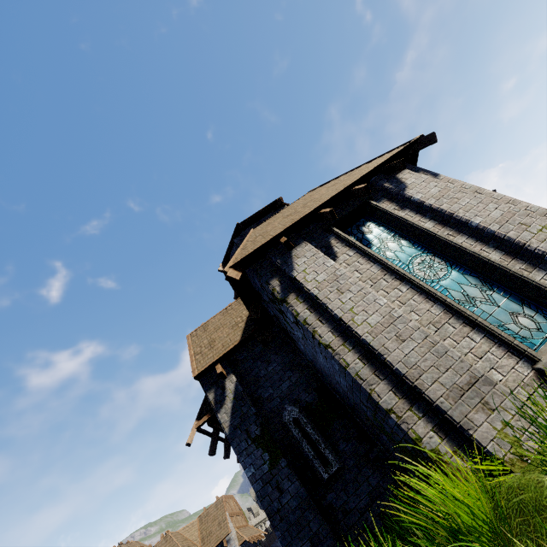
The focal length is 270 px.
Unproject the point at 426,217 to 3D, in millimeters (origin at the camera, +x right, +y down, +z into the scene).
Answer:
(3848, -1412, 6898)

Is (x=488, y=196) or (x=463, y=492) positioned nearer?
(x=463, y=492)

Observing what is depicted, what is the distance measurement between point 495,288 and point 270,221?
6.75m

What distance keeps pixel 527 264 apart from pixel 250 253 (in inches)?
230

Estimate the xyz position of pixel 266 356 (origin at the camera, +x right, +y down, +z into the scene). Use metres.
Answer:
(-0.23, 2.68, 8.80)

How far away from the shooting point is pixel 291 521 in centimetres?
604

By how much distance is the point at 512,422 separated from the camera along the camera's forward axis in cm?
388

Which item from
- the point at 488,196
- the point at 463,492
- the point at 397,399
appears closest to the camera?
the point at 463,492

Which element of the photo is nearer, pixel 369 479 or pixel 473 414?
pixel 473 414

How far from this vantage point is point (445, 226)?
6.58m

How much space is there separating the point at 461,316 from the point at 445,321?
302 mm

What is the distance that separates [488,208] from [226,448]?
10495 millimetres

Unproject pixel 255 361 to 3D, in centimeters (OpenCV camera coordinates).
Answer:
(-56, 284, 877)

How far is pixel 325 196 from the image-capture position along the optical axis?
8289 millimetres

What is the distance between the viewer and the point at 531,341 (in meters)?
4.79

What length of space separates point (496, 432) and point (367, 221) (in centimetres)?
521

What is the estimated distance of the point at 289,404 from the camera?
304 inches

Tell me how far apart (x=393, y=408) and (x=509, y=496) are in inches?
77.9

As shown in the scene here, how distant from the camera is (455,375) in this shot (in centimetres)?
440

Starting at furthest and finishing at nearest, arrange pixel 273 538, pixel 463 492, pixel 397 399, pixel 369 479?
pixel 273 538 > pixel 369 479 > pixel 397 399 > pixel 463 492

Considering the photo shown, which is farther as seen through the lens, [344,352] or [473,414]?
[344,352]

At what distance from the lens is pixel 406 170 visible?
7895mm

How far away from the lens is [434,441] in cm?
410
